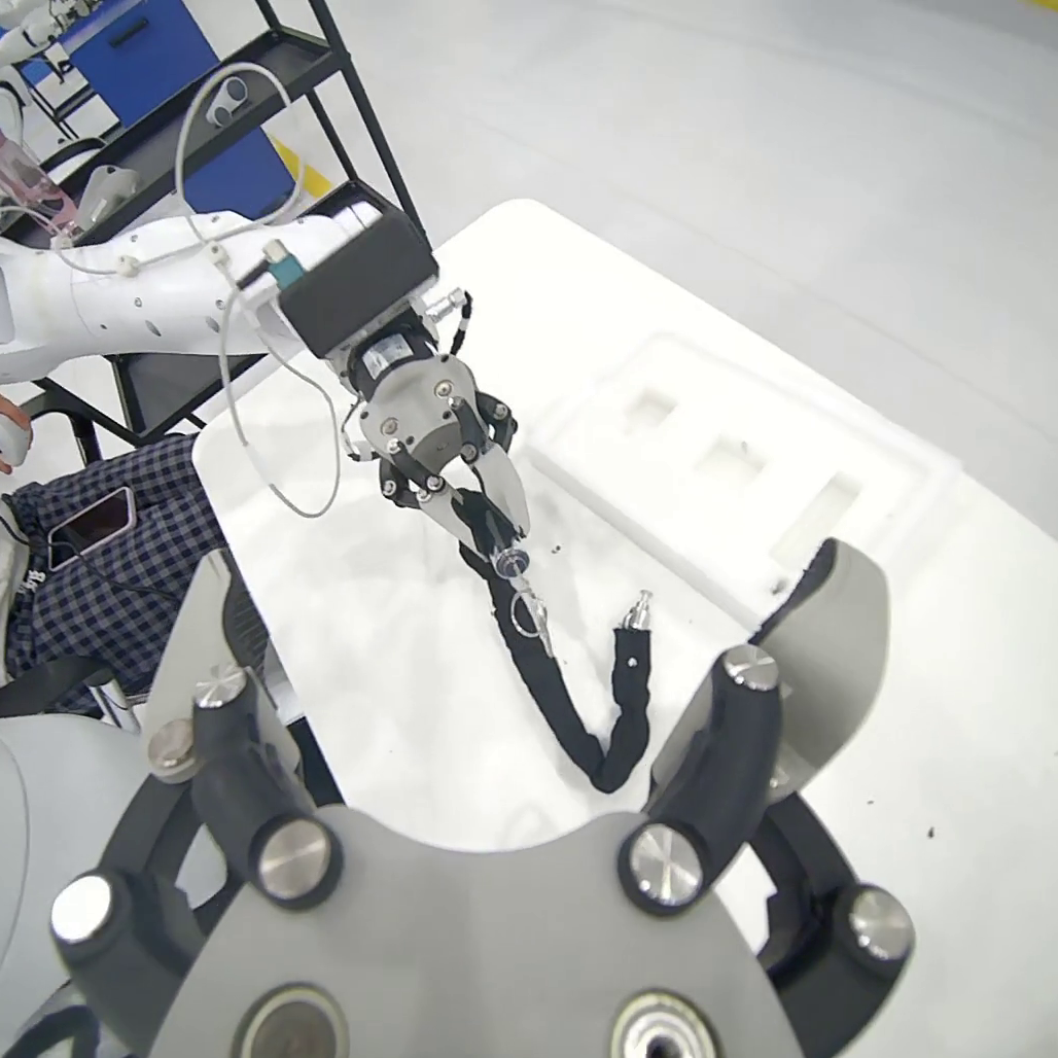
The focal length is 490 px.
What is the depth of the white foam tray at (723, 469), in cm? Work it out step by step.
Physical size ≈ 32.6 cm
Opposite edges: (588, 388), (906, 576)
Size in the image = √((906 − 588)² + (576 − 388)²) = 369 px
Depth = focal length × physical size / size in the image = 490 × 32.6 / 369 = 43.3 cm
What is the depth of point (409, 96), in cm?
210.0
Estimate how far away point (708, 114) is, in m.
1.55
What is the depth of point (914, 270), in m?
1.14
